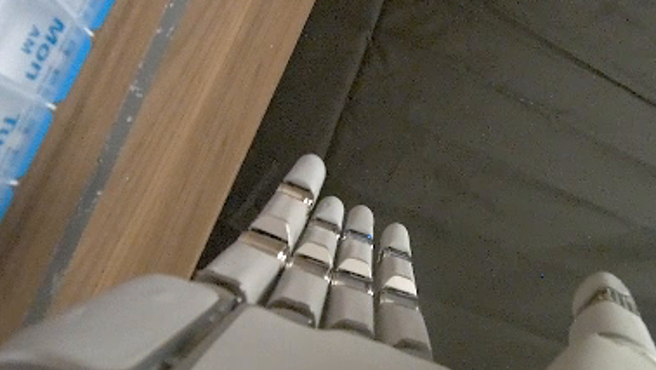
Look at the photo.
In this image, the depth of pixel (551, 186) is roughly 51.5 centimeters.
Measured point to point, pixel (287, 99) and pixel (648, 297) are 59.9 centimeters apart.
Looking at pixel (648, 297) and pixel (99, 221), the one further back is pixel (648, 297).
